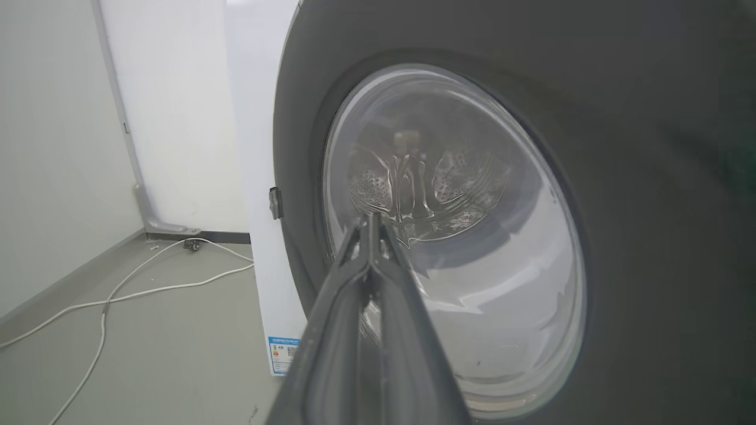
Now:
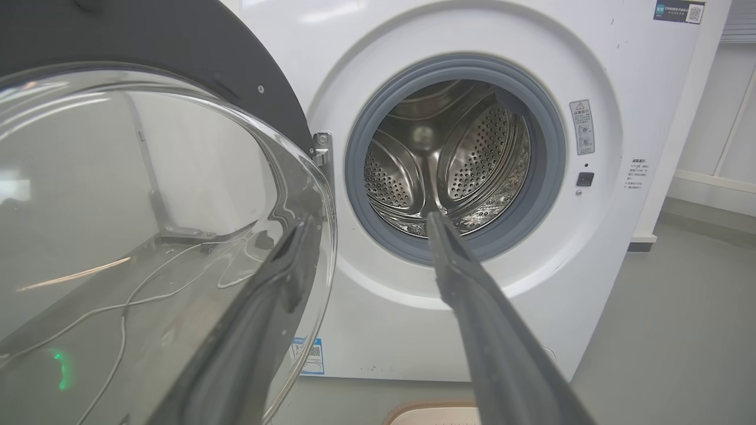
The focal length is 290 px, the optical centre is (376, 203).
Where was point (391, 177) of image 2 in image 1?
[379, 179]
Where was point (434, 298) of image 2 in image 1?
hidden
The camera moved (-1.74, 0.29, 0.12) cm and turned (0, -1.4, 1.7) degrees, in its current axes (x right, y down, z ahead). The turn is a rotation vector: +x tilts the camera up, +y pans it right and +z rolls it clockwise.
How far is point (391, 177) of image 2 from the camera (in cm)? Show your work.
In image 1: (379, 179)
Lens distortion: small
Without the rotation = (379, 179) rotated by (0, 1.4, -1.7) degrees = (385, 179)
Disparity in x = 385 − 391 = -6 px, too small to triangulate
Depth ≈ 83.8 cm
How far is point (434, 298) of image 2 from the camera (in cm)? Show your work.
In image 1: hidden, so can't triangulate
Depth ≈ 53.3 cm
